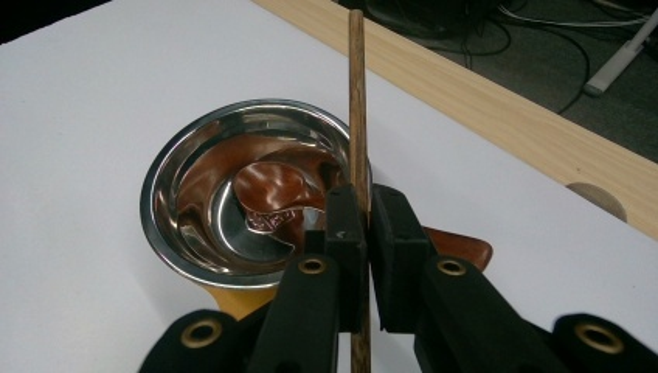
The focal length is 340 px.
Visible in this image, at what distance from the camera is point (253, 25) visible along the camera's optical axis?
0.387m

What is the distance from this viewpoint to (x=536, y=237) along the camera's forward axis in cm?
23.7

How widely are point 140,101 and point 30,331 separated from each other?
20.4cm

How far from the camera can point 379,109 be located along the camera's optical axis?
12.20 inches

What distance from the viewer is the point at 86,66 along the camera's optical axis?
34.9 centimetres

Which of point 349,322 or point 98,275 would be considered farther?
point 98,275

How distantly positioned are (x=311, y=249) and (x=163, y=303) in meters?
0.172

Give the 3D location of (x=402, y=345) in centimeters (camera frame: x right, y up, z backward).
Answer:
(4.3, -9.3, -19.8)

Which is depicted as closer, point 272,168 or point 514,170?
point 272,168

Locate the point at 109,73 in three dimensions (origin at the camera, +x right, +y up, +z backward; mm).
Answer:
(-224, 115, -342)

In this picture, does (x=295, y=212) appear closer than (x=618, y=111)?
Yes

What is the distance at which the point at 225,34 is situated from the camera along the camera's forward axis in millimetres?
377

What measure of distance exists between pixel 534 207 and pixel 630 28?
2014 millimetres

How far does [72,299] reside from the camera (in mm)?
214

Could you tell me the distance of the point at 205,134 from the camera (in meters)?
0.232

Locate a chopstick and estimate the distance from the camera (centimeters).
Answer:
(357,100), 11.9 centimeters

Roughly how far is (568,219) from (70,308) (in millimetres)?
343

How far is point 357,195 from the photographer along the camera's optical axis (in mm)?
101
